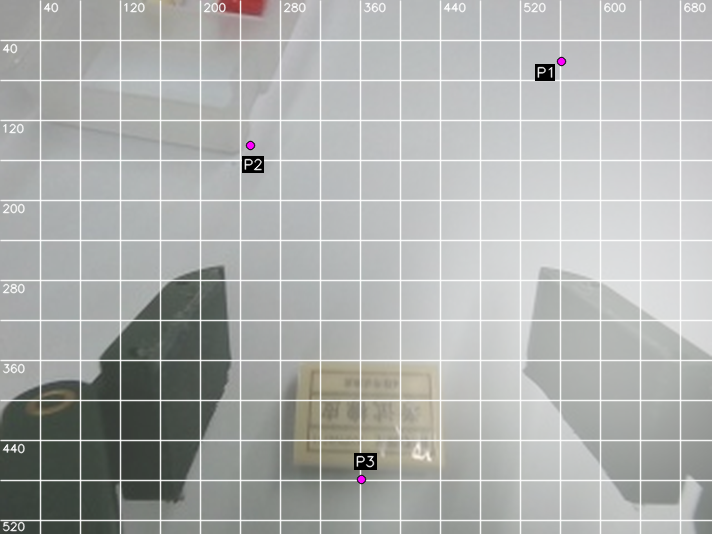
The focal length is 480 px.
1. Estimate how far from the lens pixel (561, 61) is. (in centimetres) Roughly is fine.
18 cm.
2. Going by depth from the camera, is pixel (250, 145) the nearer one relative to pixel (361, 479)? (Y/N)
N.
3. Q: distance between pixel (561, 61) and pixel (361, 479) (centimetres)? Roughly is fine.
16 cm.
